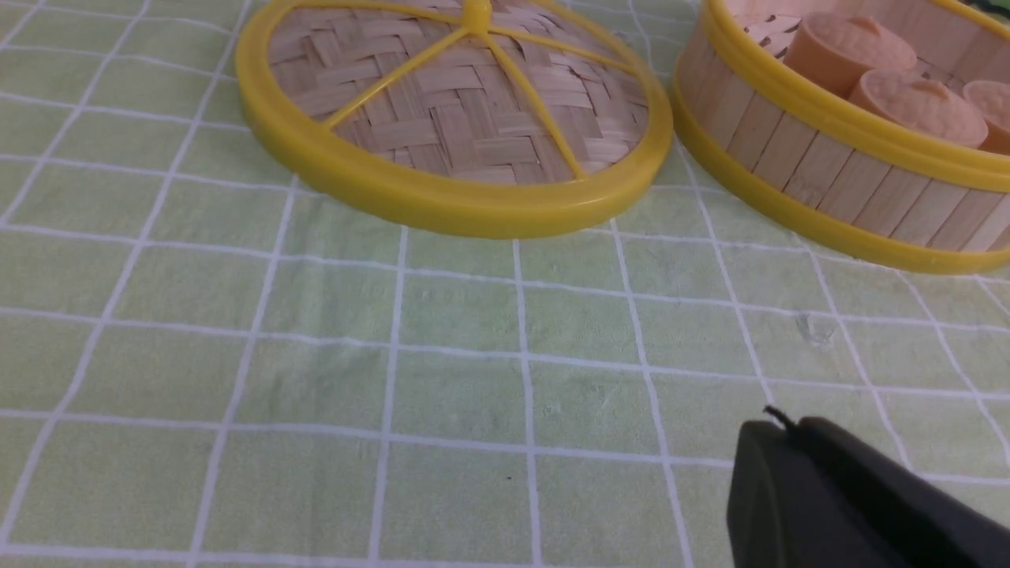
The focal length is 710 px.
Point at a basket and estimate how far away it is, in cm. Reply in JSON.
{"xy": [468, 113], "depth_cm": 31.7}
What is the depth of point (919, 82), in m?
0.327
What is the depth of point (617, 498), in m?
0.230
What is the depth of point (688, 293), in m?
0.306
